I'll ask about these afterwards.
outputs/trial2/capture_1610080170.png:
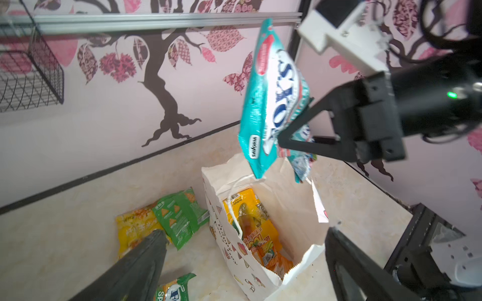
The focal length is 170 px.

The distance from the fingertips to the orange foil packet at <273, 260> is 36.1 centimeters.
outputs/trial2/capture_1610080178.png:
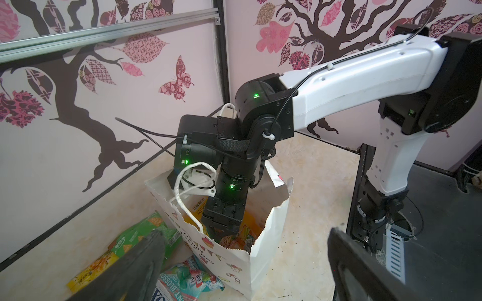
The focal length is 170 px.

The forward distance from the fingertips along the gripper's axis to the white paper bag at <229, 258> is 7.6 centimeters.
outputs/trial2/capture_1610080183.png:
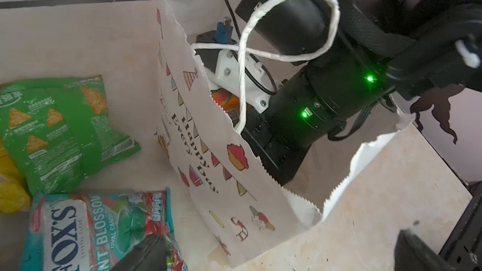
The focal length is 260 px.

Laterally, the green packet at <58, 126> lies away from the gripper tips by 26.3 centimeters to the left.
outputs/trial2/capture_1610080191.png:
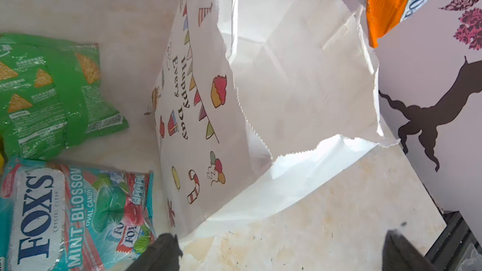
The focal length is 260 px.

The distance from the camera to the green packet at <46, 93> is 30.0 centimeters.
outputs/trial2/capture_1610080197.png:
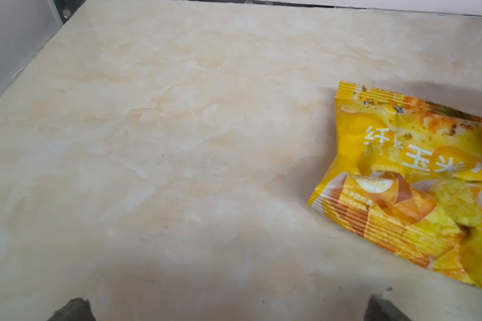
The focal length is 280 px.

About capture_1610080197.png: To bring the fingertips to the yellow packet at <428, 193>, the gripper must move 11.3 centimeters to the right, 0.1 centimeters up and 6.5 centimeters forward.
